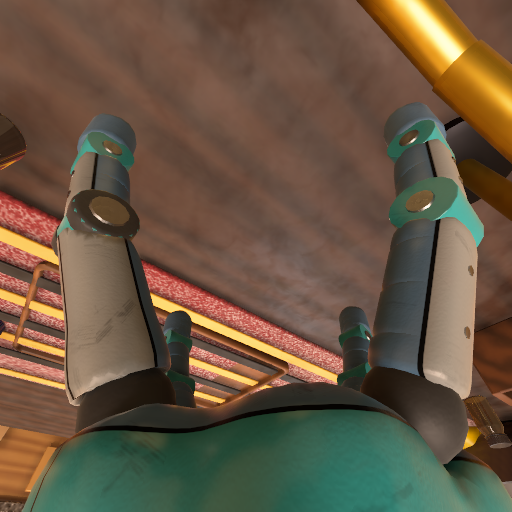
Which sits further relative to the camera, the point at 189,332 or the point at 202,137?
the point at 202,137

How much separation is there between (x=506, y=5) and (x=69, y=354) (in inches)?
12.01

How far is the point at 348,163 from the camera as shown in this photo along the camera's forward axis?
24.8cm

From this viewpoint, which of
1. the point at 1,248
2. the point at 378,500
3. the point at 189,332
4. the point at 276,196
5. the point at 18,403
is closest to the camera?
the point at 378,500

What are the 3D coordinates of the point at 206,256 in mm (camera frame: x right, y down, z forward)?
(-62, 1, 328)

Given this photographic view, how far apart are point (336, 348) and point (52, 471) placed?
0.48 metres

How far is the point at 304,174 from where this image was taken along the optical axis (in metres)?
0.26

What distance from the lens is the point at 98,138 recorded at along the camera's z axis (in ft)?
0.25

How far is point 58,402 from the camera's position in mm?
652

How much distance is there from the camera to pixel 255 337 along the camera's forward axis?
0.43m

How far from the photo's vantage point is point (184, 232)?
304 millimetres

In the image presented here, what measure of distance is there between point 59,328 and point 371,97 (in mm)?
522

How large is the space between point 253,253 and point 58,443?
1919mm

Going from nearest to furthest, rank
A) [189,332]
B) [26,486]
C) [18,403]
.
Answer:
[189,332]
[18,403]
[26,486]

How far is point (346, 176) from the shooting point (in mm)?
257

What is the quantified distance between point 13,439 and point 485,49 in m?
2.15

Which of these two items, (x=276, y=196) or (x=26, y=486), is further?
(x=26, y=486)

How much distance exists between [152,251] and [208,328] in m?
0.15

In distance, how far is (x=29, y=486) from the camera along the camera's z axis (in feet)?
4.19

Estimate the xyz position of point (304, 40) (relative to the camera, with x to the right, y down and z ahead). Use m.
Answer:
(0.035, -0.157, 0.190)

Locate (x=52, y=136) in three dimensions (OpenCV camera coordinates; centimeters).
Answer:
(-18.5, -10.8, 23.6)

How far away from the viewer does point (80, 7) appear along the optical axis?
180 millimetres

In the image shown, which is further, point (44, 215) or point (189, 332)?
point (44, 215)
